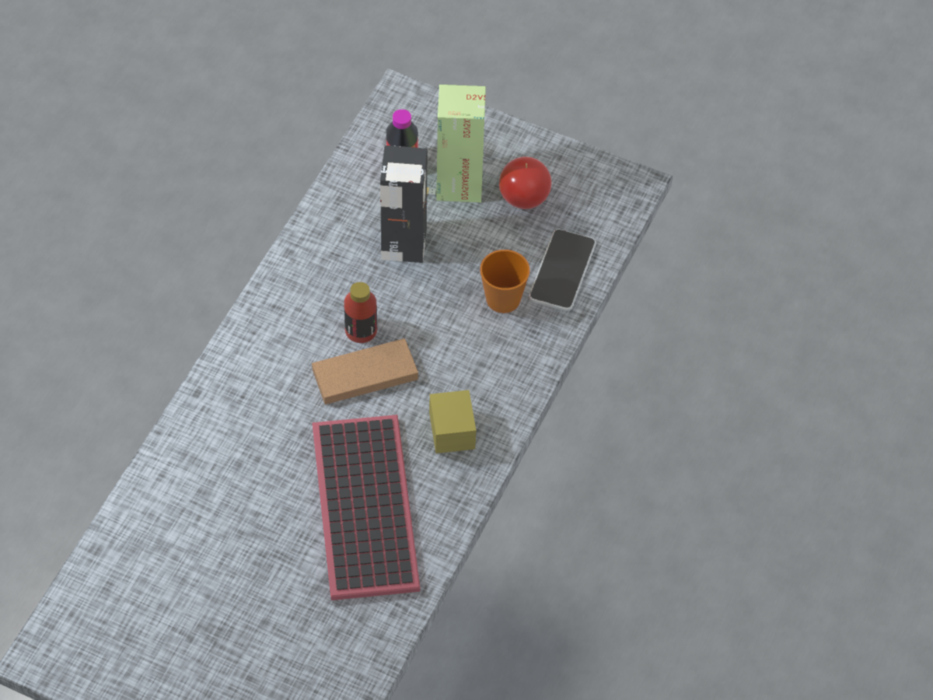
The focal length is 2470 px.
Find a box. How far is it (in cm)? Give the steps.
Location: (460, 143)
Endpoints: (437, 142), (483, 144)
Size in pixels = √((483 - 437)² + (144 - 142)²) = 46 px
Physical size ≈ 7.2 cm
Depth = focal length · physical size / size in pixels = 2470 · 7.2 / 46 = 386.6 cm
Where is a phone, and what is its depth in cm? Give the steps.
Location: (562, 270)
Endpoints: (541, 262), (583, 277)
Size in pixels = √((583 - 541)² + (277 - 262)²) = 45 px
Physical size ≈ 7.1 cm
Depth = focal length · physical size / size in pixels = 2470 · 7.1 / 45 = 389.7 cm
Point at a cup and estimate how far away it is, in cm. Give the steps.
Location: (504, 279)
Endpoints: (500, 249), (513, 310)
Size in pixels = √((513 - 500)² + (310 - 249)²) = 62 px
Physical size ≈ 9.7 cm
Depth = focal length · physical size / size in pixels = 2470 · 9.7 / 62 = 386.4 cm
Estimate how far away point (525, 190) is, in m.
3.934
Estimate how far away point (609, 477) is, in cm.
464.8
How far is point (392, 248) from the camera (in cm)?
390.1
